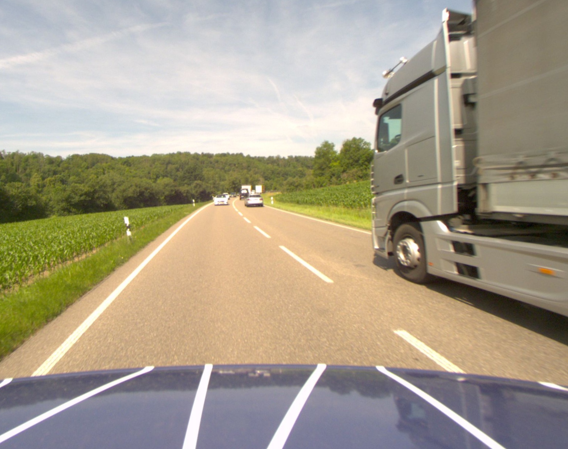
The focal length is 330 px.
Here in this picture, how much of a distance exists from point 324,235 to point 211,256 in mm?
5458

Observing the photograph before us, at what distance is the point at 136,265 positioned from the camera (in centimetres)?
773

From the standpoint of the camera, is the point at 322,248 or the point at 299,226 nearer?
the point at 322,248

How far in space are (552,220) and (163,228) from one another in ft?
44.0

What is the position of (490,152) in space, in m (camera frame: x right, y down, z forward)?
(2.18, -0.81, 4.27)

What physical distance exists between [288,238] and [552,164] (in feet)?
29.7

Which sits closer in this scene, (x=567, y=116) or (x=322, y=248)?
(x=567, y=116)

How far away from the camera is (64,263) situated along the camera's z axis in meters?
9.82

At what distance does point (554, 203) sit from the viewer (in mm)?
3580

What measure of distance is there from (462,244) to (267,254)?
16.7 ft

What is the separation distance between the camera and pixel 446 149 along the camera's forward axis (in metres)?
5.00

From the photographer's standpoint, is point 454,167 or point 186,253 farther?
point 186,253

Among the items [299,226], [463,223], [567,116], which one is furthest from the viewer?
[299,226]

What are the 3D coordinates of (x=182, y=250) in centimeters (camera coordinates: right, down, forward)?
(-316, 80, 985)

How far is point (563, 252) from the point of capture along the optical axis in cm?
398

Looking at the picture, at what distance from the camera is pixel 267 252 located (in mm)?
9435

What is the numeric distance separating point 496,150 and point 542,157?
48 centimetres

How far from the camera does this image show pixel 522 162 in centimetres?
394

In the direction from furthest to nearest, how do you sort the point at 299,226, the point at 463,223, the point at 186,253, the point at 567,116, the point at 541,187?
the point at 299,226 → the point at 186,253 → the point at 463,223 → the point at 541,187 → the point at 567,116

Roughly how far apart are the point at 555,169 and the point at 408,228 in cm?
916

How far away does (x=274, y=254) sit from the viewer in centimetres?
928

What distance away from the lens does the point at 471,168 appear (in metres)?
4.64

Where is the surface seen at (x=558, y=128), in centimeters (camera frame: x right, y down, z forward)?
(235, -88, 356)
